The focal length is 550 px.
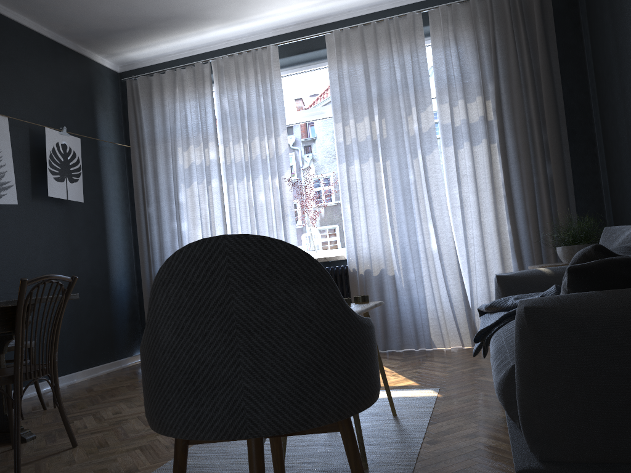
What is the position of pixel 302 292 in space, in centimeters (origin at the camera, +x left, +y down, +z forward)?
(3, 11, 124)

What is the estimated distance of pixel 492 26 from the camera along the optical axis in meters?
4.33

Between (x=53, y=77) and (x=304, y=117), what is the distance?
7.28 feet

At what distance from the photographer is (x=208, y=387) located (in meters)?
1.23

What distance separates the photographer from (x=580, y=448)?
119cm

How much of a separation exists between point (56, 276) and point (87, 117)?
3070mm

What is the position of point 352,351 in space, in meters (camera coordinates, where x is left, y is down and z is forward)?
(-0.09, 0.26, 1.33)

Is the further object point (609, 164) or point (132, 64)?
point (132, 64)

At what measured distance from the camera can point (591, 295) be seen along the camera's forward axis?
124 cm

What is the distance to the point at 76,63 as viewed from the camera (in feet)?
16.4

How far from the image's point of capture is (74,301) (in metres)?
4.65

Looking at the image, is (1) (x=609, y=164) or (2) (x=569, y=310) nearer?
(2) (x=569, y=310)

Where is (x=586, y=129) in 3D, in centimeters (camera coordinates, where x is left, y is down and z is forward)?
(-214, -92, 431)

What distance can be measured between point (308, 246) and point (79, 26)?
272 cm

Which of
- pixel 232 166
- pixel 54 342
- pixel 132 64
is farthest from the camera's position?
pixel 132 64

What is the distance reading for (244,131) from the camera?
16.2ft

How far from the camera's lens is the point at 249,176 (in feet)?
16.1

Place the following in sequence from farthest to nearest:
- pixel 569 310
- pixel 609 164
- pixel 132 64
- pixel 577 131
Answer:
pixel 132 64 → pixel 577 131 → pixel 609 164 → pixel 569 310

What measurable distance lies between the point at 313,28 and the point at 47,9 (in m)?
2.22

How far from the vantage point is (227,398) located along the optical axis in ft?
4.00

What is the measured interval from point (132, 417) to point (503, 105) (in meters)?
3.49

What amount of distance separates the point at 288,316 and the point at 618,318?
71 cm

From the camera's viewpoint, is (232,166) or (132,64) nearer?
(232,166)
